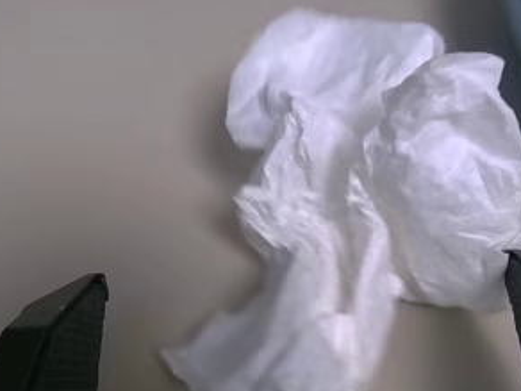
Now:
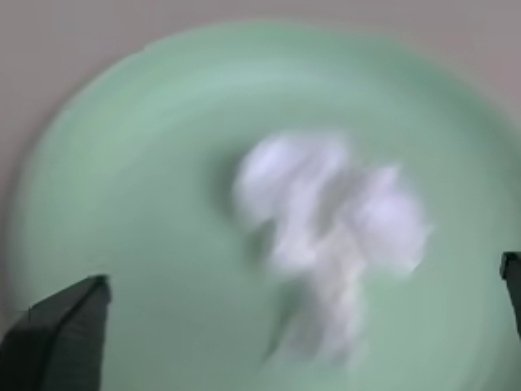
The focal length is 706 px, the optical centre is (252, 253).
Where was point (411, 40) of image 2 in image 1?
out of view
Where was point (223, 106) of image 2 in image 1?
out of view
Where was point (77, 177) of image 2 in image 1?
out of view
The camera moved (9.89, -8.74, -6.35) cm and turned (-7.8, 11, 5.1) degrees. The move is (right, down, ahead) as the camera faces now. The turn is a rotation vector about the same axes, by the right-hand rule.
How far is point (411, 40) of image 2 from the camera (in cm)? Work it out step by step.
Same point in image 1: out of view, so can't triangulate
Depth ~ 33.8 cm
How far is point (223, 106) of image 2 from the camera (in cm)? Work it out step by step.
Same point in image 1: out of view, so can't triangulate
Depth ~ 28.7 cm
